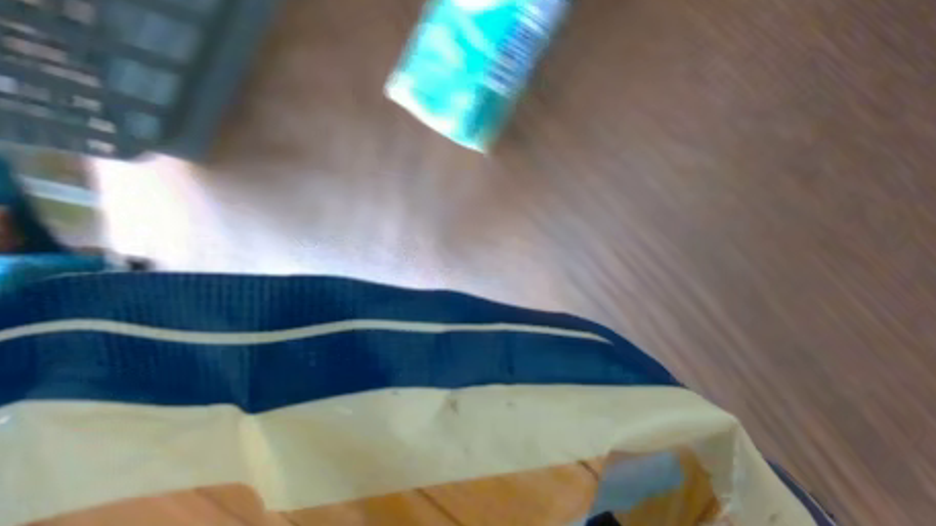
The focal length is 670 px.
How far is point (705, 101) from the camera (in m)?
0.242
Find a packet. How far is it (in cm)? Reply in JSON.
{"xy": [492, 15], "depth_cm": 28.2}
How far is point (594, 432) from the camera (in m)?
0.074
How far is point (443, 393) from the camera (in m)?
0.075
